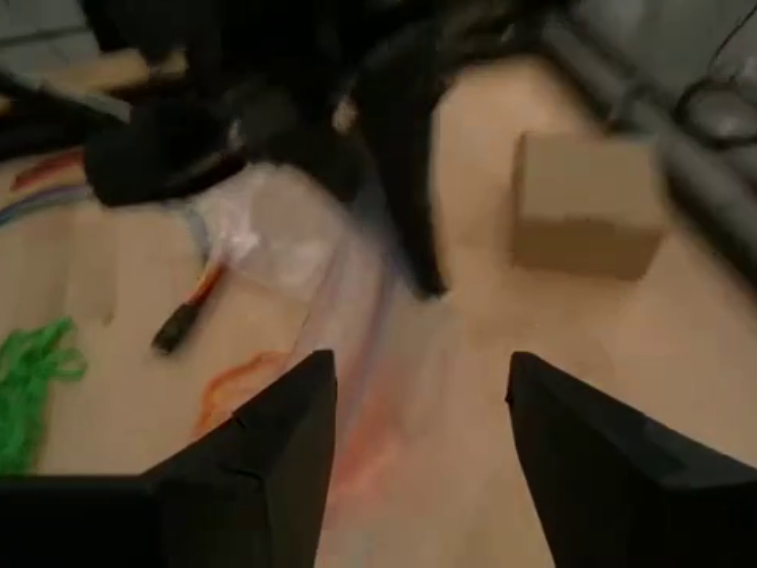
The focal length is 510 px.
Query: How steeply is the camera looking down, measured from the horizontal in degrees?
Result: 53°
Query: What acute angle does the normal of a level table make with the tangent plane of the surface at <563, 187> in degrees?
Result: 89°
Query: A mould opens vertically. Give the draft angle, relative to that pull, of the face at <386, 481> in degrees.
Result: 90°
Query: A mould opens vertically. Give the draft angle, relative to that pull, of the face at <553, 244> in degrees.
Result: 5°
